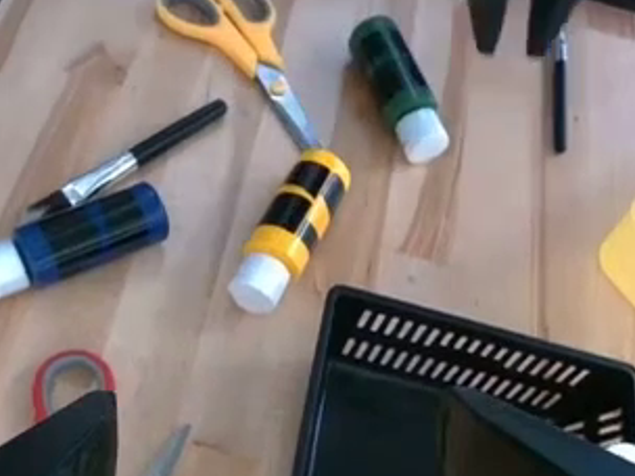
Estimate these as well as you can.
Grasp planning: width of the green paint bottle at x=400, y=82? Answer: Maybe 30 millimeters.
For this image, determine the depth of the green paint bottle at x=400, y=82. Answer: It's 418 millimeters away.
